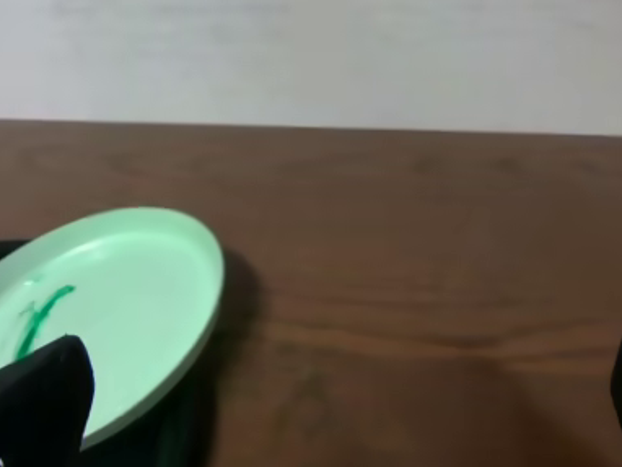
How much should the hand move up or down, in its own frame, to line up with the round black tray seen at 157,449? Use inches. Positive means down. 6.3
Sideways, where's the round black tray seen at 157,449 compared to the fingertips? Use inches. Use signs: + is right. -3.7
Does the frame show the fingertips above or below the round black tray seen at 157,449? above
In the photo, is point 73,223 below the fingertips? no
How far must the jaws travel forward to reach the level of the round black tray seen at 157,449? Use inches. 4.5
